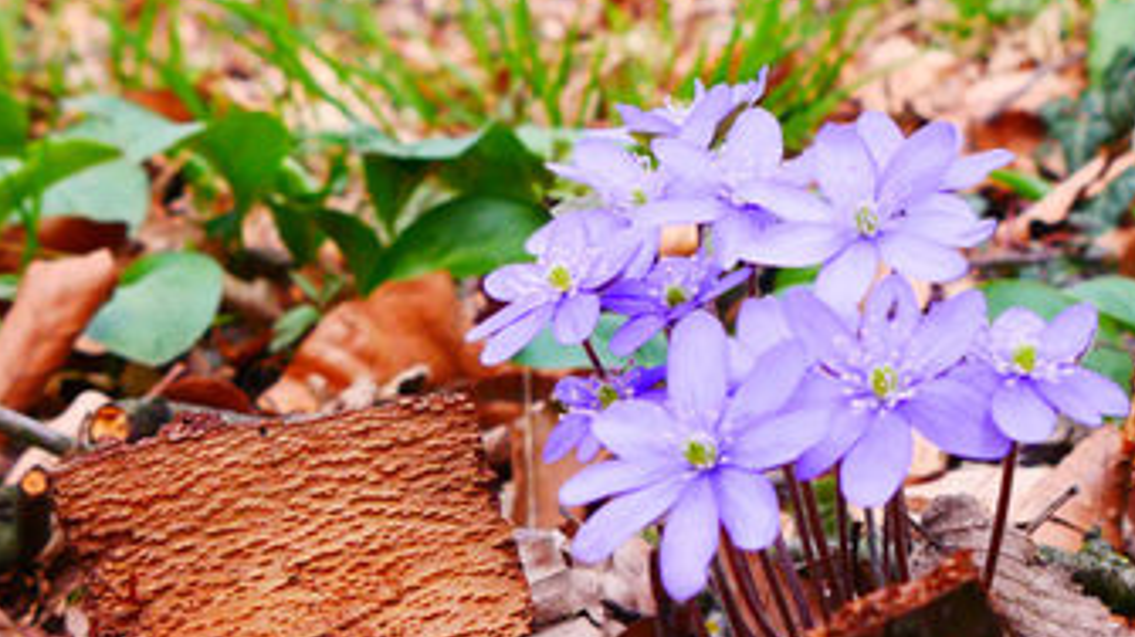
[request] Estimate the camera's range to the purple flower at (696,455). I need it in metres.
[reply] 0.228 metres.
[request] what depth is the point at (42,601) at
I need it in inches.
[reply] 14.8 inches.
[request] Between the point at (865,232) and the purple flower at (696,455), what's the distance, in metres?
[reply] 0.036 metres.
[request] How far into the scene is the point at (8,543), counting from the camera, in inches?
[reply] 14.7 inches.
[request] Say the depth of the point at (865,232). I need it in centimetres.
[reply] 24.5 centimetres.
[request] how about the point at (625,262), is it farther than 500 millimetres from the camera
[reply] No.
